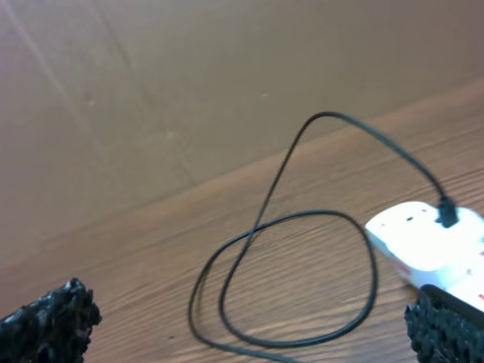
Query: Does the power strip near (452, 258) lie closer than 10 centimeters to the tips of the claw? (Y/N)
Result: N
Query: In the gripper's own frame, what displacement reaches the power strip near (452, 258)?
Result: right 13.7 centimeters, down 7.4 centimeters, forward 11.5 centimeters
